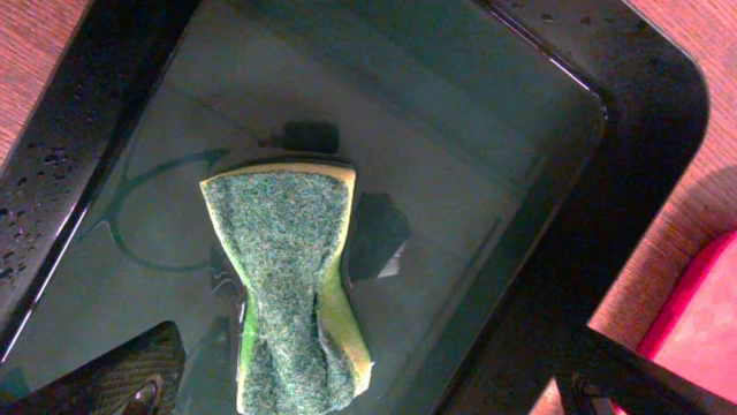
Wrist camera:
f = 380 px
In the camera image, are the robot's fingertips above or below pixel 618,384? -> above
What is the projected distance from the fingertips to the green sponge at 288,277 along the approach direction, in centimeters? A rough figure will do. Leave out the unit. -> 3
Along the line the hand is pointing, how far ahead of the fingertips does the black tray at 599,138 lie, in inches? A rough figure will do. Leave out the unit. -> 4
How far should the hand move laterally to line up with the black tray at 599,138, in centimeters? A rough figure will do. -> right 11
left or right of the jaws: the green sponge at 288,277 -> left
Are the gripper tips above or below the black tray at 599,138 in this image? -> below
